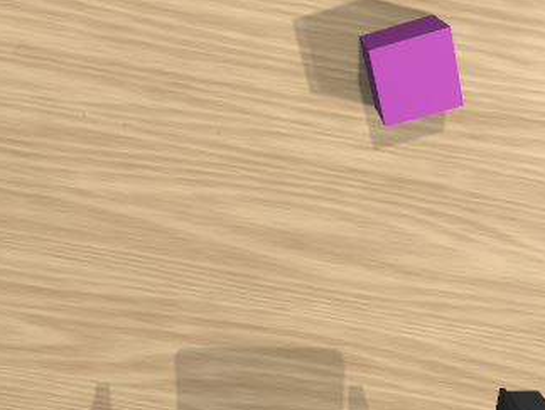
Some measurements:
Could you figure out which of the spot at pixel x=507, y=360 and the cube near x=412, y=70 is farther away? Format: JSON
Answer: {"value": "spot at pixel x=507, y=360"}
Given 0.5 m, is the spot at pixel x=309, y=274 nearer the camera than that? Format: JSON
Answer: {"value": true}
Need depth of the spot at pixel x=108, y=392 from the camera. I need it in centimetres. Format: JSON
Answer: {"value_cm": 32.9}
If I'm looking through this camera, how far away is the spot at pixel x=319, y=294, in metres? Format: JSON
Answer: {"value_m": 0.310}
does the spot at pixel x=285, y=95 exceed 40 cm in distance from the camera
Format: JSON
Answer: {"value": false}
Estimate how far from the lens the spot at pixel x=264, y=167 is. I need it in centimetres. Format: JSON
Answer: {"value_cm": 28.9}
